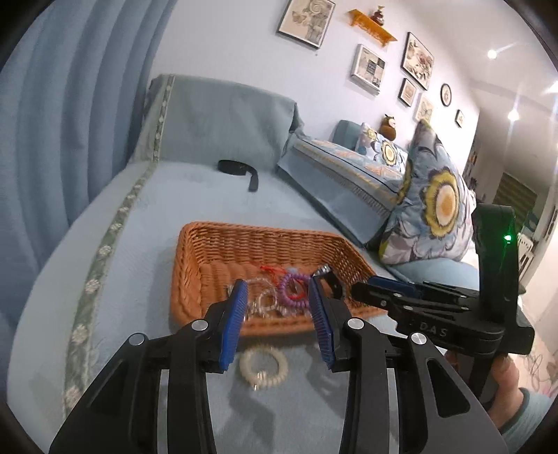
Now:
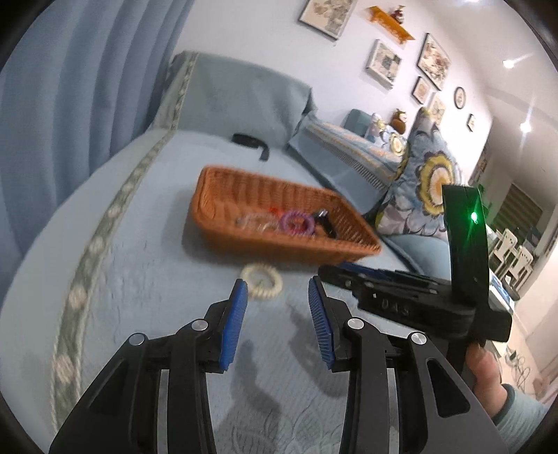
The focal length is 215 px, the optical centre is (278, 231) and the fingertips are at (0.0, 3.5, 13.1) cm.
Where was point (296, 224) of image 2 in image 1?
[296, 288]
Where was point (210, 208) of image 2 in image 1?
[195, 285]
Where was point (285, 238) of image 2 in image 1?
[287, 324]
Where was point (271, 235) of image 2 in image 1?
[271, 322]
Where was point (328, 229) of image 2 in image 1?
[332, 283]
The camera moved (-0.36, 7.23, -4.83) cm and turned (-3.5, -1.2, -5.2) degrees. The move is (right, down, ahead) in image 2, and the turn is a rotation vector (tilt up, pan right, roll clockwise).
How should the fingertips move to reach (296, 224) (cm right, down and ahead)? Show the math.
In image 1: (296, 288)
Lens distortion: small
Without the rotation = (296, 288) rotated by (3.5, 1.2, 5.2) degrees = (296, 276)
Parallax in y = 276 - 224 = 52 px
Pixels from centre = 276 - 231 = 45 px
Depth = (focal length × move down - pixels from centre × move ahead) / parallax = (215 × 7.23 - 45 × (-4.83)) / 52 = (1554.45 - (-217.35)) / 52 = 1771.8 / 52 = 34.1 cm
Right of the camera = (x - centre x) × depth / focal length = (296 - 278) × 34.1 / 215 = 2.9 cm
Down from the camera = (y - centre y) × depth / focal length = (224 - 231) × 34.1 / 215 = -1.1 cm
From the fingertips = (right, down, depth) - fingertips = (2.9, -1.1, 34.1) - (0.0, 3.5, 13.1) = (2.9, -4.6, 21.0) cm
Between the fingers? no
